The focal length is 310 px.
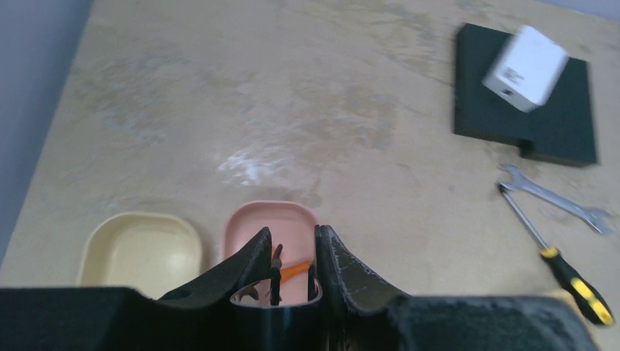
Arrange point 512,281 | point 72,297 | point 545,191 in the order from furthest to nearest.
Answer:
point 545,191 > point 512,281 > point 72,297

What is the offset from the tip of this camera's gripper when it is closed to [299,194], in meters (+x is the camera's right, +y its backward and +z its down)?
(-0.010, -0.219, -0.006)

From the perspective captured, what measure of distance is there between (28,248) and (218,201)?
189 mm

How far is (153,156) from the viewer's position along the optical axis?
13.80 inches

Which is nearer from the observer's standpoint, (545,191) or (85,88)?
(85,88)

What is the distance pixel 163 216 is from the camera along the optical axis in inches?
11.75

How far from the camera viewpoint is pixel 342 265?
95 millimetres

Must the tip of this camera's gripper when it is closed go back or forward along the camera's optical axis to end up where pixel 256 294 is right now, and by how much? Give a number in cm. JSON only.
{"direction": "back", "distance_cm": 5.6}

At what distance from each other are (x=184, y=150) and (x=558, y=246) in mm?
483

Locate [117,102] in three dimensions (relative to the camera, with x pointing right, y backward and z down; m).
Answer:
(-0.227, -0.358, -0.088)

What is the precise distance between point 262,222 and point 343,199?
9.8cm

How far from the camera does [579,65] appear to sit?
0.45 metres

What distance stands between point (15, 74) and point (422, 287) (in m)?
0.49

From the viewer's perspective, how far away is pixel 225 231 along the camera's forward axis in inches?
12.32

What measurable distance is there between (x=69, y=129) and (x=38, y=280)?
0.16 metres

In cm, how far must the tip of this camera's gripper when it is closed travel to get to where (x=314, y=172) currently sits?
22.9

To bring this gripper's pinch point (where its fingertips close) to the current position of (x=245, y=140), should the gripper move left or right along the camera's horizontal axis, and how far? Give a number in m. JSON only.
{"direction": "left", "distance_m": 0.074}

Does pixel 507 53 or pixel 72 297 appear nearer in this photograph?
pixel 72 297

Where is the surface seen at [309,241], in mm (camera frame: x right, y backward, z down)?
(-6, -355, 72)

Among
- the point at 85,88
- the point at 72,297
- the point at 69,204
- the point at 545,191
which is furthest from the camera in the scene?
the point at 545,191

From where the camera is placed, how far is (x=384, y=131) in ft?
1.32

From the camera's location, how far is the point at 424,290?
36.4cm

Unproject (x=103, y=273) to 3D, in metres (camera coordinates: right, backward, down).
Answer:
(-0.212, -0.312, 0.095)

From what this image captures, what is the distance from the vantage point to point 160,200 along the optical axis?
1.120ft

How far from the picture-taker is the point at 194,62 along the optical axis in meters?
0.38

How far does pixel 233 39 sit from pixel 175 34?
0.07 meters
